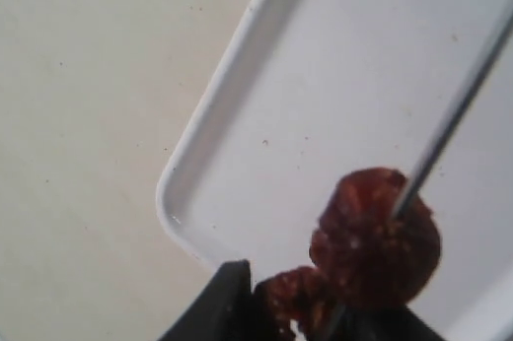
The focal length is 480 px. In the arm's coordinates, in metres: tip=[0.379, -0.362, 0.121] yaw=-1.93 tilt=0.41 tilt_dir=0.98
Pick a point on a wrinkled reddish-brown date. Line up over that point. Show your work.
Wrinkled reddish-brown date: at (377, 260)
Spot straight below the gripper: (293, 294)
Gap right in the image ≈ 0.024 m
Gap up in the image ≈ 0.023 m
Image right, in the arm's axes = (cos(yaw), sin(yaw)) = (cos(-1.93), sin(-1.93)) = (-0.352, -0.936)
Image up, in the arm's axes = (-sin(yaw), cos(yaw)) = (0.936, -0.352)
Move = gap right * image right + gap up * image up = 0.024 * (-0.352, -0.936) + 0.023 * (0.936, -0.352) = (0.013, -0.031) m
Target = tip + move = (0.379, -0.362) + (0.013, -0.031) = (0.392, -0.393) m
Length of the move = sqrt(0.013^2 + (-0.031)^2) = 0.034 m
Already lined up (within 0.02 m)? 0.034 >= 0.02, so no
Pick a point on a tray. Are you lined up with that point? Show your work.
Tray: at (354, 44)
Spot straight below the gripper: (293, 294)
Gap right in the image ≈ -0.023 m, after correcting for the viewing angle (in raw pixels, the point is right of the landing spot)
Gap up in the image ≈ 0.056 m
Image right, in the arm's axes = (cos(yaw), sin(yaw)) = (cos(-1.93), sin(-1.93)) = (-0.352, -0.936)
Image up, in the arm's axes = (-sin(yaw), cos(yaw)) = (0.936, -0.352)
Move = gap right * image right + gap up * image up = -0.023 * (-0.352, -0.936) + 0.056 * (0.936, -0.352) = (0.061, 0.002) m
Target = tip + move = (0.379, -0.362) + (0.061, 0.002) = (0.440, -0.360) m
Length of the move = sqrt(0.061^2 + 0.002^2) = 0.061 m
Lined up (within 0.02 m)? 0.061 >= 0.02, so no
